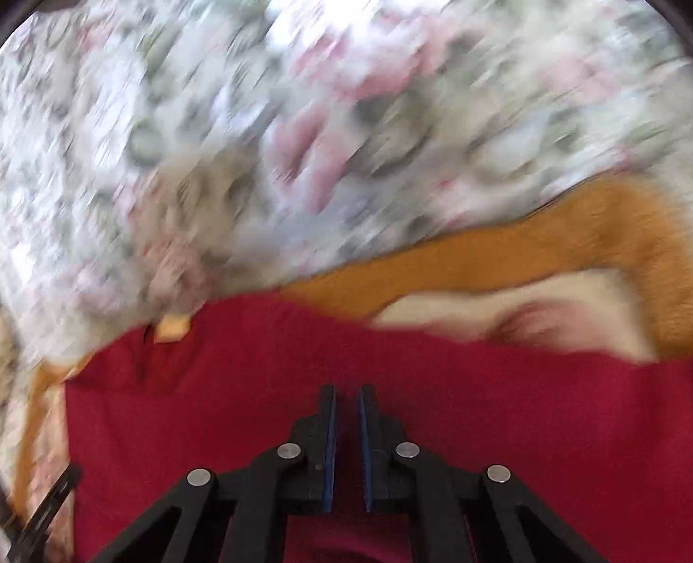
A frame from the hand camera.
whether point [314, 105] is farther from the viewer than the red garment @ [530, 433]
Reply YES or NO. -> YES
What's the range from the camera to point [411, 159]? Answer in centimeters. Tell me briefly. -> The depth of point [411, 159] is 16.5 centimeters.
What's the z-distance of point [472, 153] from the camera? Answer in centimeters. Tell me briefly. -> The camera sees point [472, 153] at a depth of 15.7 centimeters.
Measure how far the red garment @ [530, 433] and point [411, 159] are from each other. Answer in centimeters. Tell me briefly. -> Measured in 3D, the distance from the red garment @ [530, 433] to point [411, 159] is 15.6 centimeters.
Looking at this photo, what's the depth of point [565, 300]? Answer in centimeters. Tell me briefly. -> Point [565, 300] sits 12.3 centimeters from the camera.
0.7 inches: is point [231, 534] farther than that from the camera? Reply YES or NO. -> YES
